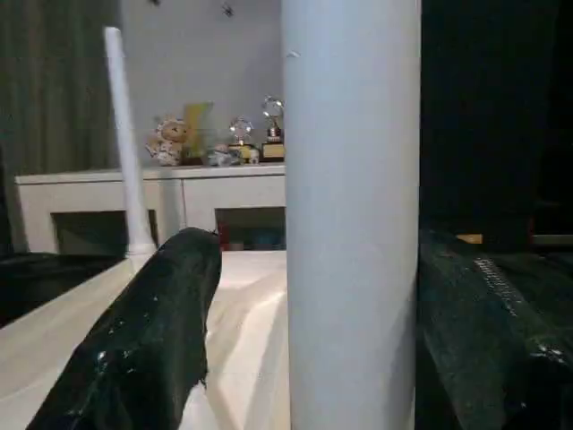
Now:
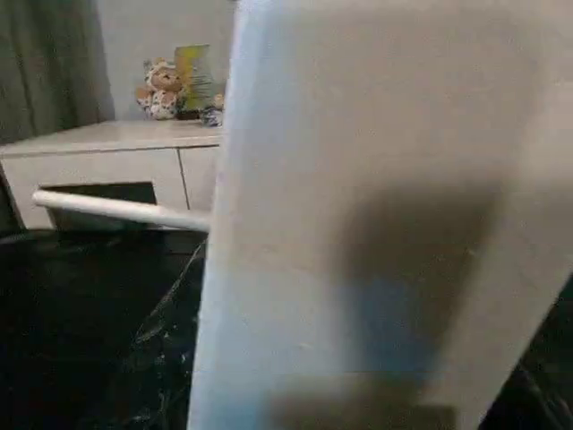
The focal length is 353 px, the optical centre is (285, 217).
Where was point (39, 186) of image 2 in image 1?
[50, 213]
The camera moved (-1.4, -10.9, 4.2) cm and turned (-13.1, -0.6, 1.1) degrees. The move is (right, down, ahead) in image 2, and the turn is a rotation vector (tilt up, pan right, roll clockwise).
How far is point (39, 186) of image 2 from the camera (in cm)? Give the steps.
Match in image 1: (50, 213)
Lens distortion: small
With the camera's turn undone = (50, 213) rotated by (13.1, 0.6, -1.1) degrees = (48, 136)
Disparity in y = 136 − 186 = -50 px
Pixels from centre = 136 − 217 = -81 px
Depth = (focal length × move down − pixels from centre × move ahead) / disparity = (353 × (-10.9) − (-81) × 4.2) / (-50) = (-3847.7 − (-340.2)) / (-50) = -3507.5 / (-50) = 70.2 cm
